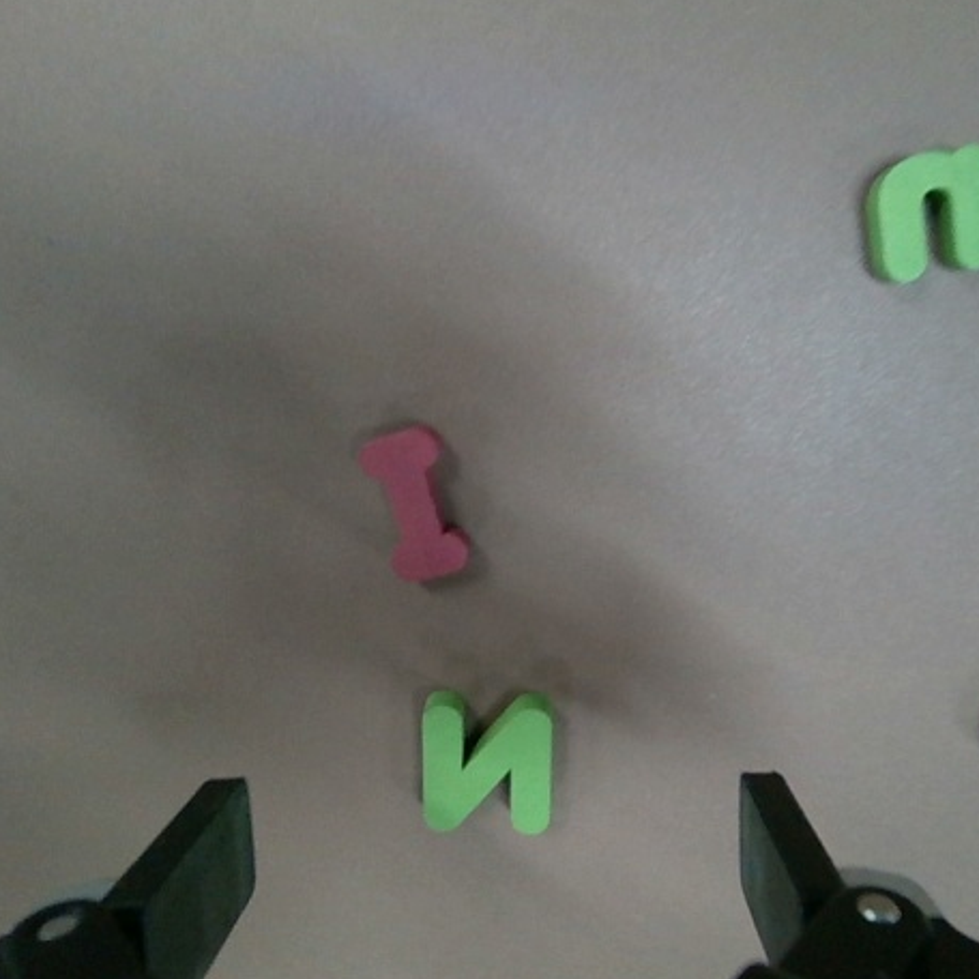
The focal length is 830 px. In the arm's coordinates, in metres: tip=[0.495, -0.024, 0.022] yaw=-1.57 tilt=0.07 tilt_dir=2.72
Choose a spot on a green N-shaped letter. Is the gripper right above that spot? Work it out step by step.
Green N-shaped letter: at (512, 752)
Where the gripper would land: (505, 736)
Gap right in the image: about 0.002 m
Gap up in the image: about -0.004 m
Image right, in the arm's axes = (cos(yaw), sin(yaw)) = (cos(-1.57), sin(-1.57)) = (0.001, -1.000)
Image up, in the arm's axes = (-sin(yaw), cos(yaw)) = (1.000, 0.001)
Move = gap right * image right + gap up * image up = 0.002 * (0.001, -1.000) + (-0.004) * (1.000, 0.001) = (-0.004, -0.002) m
Target = tip + move = (0.495, -0.024) + (-0.004, -0.002) = (0.491, -0.026) m
Length of the move = sqrt((-0.004)^2 + (-0.002)^2) = 0.004 m
Lined up (within 0.02 m)? 0.004 < 0.02, so yes
